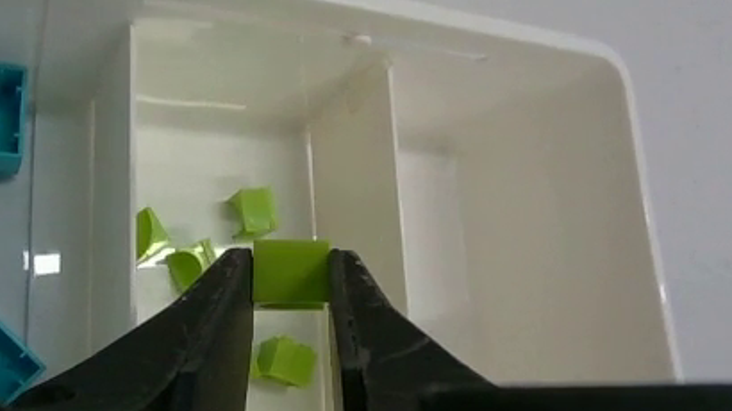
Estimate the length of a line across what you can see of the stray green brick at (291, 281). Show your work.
Physical size ≈ 1.4 cm
Opposite edges: (291, 240), (291, 308)
Size in pixels = 308 - 240 = 68 px
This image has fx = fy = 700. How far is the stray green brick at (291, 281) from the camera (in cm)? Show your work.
Depth = focal length * physical size / size in pixels = 700 * 1.4 / 68 = 14.4 cm
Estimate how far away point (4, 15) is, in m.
0.197
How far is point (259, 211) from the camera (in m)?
0.258
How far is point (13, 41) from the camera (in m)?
0.211
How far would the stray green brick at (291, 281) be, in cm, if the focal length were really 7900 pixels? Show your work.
Depth = focal length * physical size / size in pixels = 7900 * 1.4 / 68 = 162.6 cm
